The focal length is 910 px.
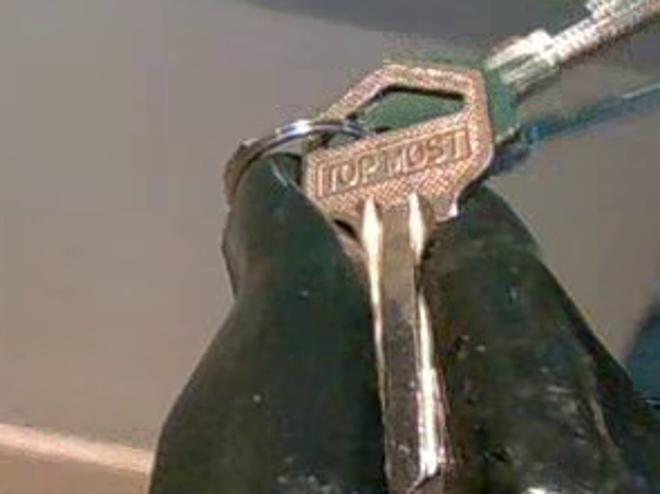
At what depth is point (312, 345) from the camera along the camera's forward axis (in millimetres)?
64

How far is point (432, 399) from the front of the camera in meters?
0.069

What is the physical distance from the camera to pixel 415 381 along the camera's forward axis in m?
0.071

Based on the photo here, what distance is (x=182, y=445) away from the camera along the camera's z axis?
0.062m

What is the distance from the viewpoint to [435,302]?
0.072 m

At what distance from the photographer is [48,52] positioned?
59.0cm

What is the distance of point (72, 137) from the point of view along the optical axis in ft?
2.082

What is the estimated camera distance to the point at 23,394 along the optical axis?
2.714 ft

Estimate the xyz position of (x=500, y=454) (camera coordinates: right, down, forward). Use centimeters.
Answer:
(1.1, 1.3, 6.0)

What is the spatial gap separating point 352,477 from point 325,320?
0.041ft

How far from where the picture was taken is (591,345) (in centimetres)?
6.9

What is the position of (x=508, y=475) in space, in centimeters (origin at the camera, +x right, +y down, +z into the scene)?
(1.1, 1.4, 6.0)

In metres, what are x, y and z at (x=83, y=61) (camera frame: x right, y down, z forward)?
(-0.165, -0.124, 0.591)
